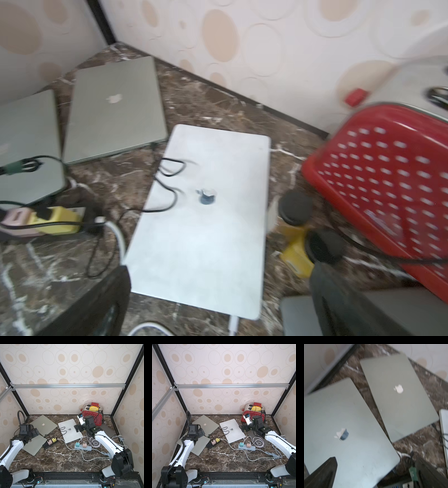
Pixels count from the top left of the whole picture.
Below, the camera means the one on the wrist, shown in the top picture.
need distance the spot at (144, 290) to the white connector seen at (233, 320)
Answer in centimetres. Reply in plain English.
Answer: About 13.2 cm.
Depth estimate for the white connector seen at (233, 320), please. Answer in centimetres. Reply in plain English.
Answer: Close to 26.3 cm.
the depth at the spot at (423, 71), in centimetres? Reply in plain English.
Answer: Its depth is about 24.8 cm.
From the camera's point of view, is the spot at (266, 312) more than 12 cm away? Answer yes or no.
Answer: yes
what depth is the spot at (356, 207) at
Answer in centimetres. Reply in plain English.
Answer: 30.2 cm, roughly.
